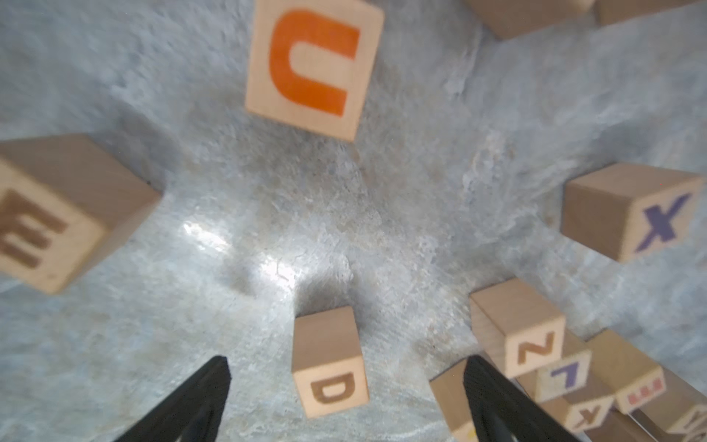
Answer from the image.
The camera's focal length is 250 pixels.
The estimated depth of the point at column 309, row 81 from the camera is 6.2 cm.
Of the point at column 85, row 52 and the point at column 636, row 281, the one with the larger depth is the point at column 636, row 281.
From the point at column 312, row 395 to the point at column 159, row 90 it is 12.3 cm.
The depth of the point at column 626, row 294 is 16.0 cm.
